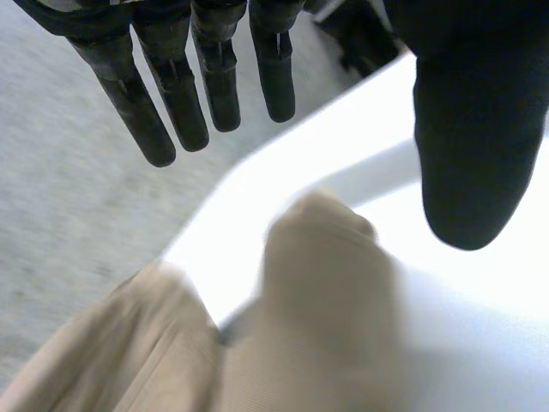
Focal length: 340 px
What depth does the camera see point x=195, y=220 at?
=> 79.8 cm.
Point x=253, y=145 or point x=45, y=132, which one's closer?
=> Point x=45, y=132.
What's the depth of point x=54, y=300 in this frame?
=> 58.1 cm.
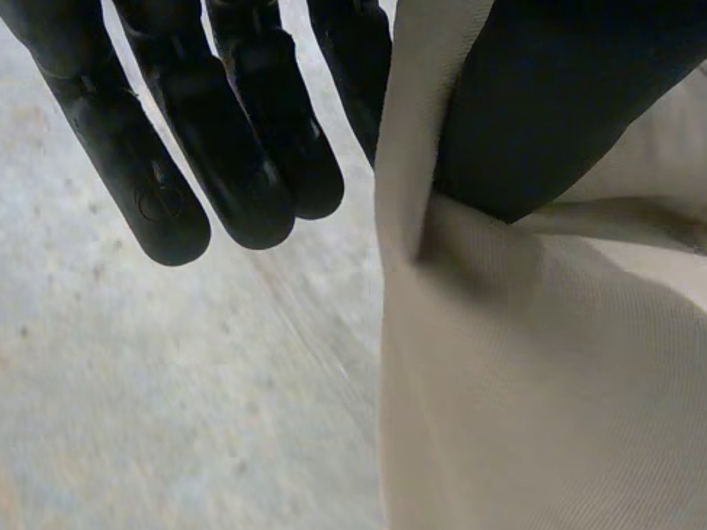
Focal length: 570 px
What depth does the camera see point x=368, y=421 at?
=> 60.6 cm.
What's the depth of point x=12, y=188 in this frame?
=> 68.6 cm.
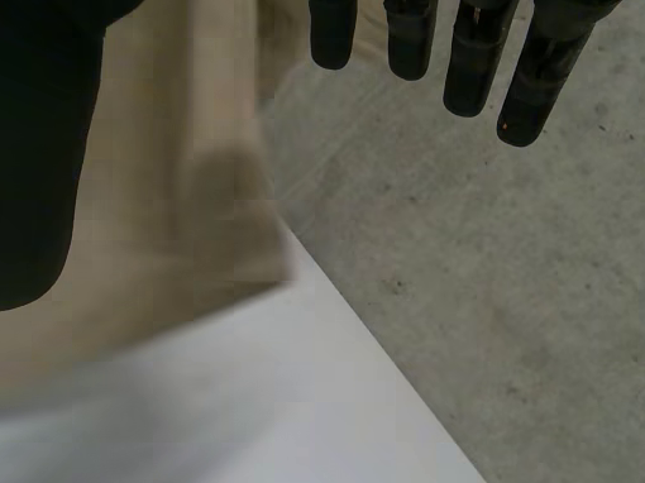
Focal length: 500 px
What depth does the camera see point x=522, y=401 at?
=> 64.4 cm.
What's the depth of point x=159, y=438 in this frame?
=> 33.7 cm.
